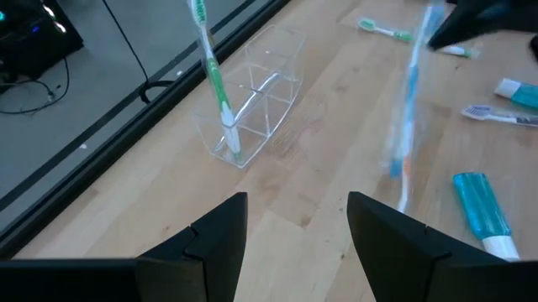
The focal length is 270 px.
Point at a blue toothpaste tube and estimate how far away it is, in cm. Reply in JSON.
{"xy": [486, 221], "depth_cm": 25.9}
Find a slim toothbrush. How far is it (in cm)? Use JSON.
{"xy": [479, 112], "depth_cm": 35.7}
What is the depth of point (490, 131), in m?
0.343
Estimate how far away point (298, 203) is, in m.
0.304
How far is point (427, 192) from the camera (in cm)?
30.1
